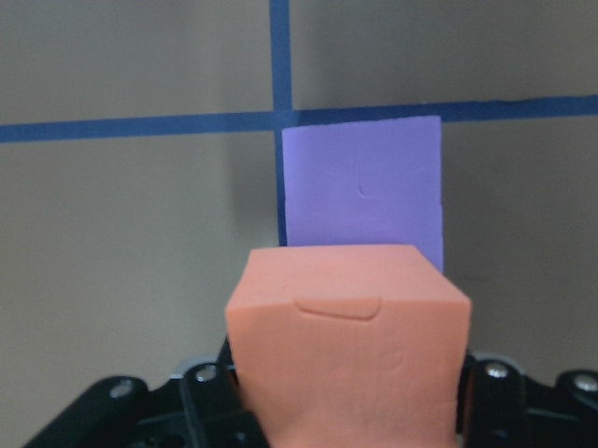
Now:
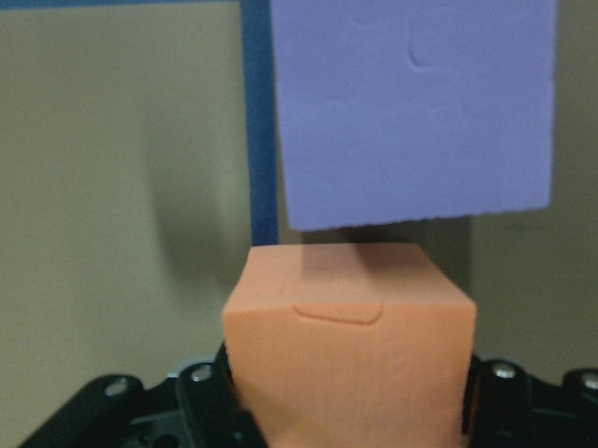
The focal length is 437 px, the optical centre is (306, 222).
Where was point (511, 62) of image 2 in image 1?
[416, 193]
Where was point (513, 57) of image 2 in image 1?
[417, 191]
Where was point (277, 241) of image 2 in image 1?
hidden
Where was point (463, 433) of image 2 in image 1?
on the gripper
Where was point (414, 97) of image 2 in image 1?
[362, 212]
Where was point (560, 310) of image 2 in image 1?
[496, 340]
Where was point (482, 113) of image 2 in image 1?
[401, 221]
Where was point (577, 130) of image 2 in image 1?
[501, 212]
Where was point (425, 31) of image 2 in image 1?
[367, 176]
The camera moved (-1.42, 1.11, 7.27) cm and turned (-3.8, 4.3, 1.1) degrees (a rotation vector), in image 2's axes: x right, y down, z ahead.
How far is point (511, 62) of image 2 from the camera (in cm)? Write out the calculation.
Same point in image 1: (416, 193)
Lens distortion: small
Corrected for the turn = (416, 193) rotated by (3.8, -4.3, -1.1) degrees = (381, 163)
Disparity in x = 381 - 511 = -130 px
Pixels from centre = 381 - 306 = 75 px
Depth = (focal length · move right - pixels from centre · move ahead) / disparity = (437 · (-1.42) - 75 · 7.27) / (-130) = (-620.54 - 545.25) / (-130) = -1165.79 / (-130) = 9.0 cm
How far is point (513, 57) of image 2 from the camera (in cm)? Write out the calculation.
Same point in image 1: (417, 191)
Lens distortion: small
Corrected for the turn = (417, 191) rotated by (3.8, -4.3, -1.1) degrees = (382, 161)
Disparity in x = 382 - 513 = -131 px
Pixels from centre = 382 - 306 = 76 px
Depth = (focal length · move right - pixels from centre · move ahead) / disparity = (437 · (-1.42) - 76 · 7.27) / (-131) = (-620.54 - 552.52) / (-131) = -1173.06 / (-131) = 9.0 cm
